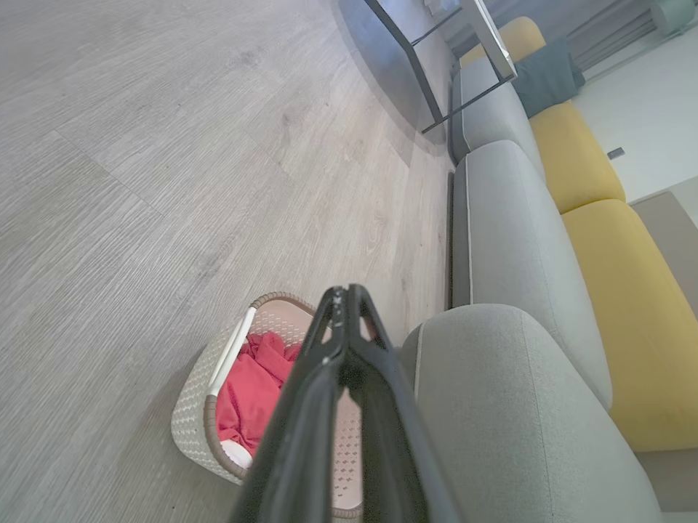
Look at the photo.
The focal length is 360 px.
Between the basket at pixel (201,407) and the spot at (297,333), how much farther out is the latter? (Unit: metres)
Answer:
0.17 m
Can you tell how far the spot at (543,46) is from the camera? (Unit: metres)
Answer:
2.60 m
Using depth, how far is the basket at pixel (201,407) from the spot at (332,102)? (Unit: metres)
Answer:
1.01 m
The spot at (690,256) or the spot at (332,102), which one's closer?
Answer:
the spot at (332,102)
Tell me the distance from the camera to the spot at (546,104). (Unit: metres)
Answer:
2.80 m
